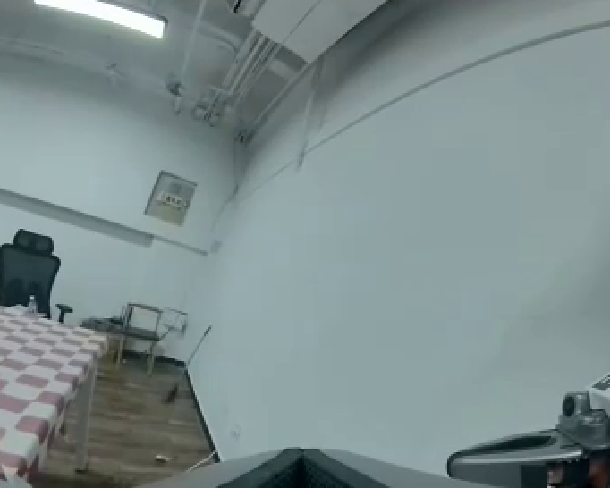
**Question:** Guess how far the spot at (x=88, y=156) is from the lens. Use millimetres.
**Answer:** 2609 millimetres

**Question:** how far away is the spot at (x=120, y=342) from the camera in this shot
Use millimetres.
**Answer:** 2333 millimetres

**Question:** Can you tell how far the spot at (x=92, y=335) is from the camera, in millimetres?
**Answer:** 950 millimetres

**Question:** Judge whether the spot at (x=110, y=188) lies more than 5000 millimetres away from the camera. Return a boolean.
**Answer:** false

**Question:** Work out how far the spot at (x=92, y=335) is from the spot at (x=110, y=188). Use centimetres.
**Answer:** 240 centimetres

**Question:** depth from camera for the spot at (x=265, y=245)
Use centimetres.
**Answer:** 184 centimetres

